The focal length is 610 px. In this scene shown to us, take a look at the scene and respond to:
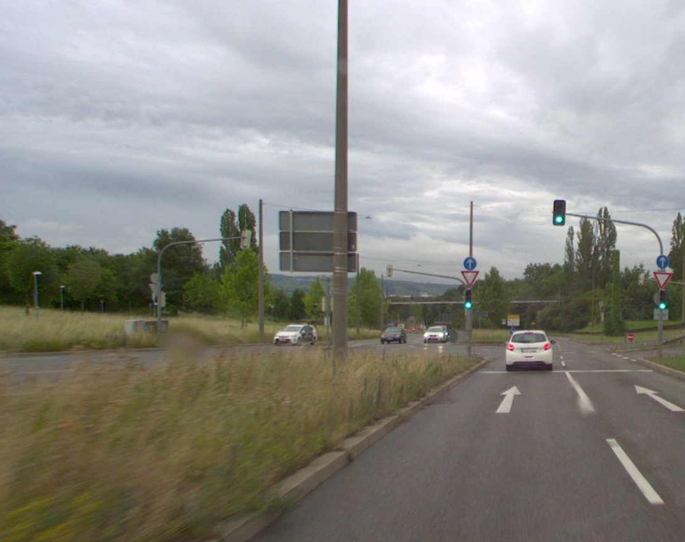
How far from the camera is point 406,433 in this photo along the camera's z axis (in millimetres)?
8949

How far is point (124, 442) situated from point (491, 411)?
6790 mm

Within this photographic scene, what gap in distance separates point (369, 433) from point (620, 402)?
5851mm

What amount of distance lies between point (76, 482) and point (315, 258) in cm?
1210

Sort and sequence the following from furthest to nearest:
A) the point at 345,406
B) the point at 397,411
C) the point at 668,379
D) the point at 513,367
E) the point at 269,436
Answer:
the point at 513,367, the point at 668,379, the point at 397,411, the point at 345,406, the point at 269,436

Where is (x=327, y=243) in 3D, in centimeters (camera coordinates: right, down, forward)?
(-20, -68, 1659)

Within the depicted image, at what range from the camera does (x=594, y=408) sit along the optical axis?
1026 centimetres

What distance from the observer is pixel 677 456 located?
242 inches

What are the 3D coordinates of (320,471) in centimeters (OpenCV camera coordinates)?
(-18, 202, 636)

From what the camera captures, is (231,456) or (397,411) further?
(397,411)

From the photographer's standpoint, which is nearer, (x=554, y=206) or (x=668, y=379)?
(x=668, y=379)

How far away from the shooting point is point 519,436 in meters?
8.02

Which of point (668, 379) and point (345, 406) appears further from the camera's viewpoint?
point (668, 379)

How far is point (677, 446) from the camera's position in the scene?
6666mm

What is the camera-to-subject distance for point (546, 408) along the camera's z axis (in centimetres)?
1072

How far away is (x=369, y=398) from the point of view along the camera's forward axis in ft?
32.0

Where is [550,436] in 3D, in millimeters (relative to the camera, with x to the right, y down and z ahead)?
(2902, 2281, 7980)

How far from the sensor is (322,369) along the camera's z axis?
1090 centimetres

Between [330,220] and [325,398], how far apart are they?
7.76 meters

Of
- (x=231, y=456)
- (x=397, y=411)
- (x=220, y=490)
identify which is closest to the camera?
(x=220, y=490)

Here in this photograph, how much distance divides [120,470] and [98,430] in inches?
37.5

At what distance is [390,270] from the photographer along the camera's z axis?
49498 mm

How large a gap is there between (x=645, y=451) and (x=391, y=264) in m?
43.4
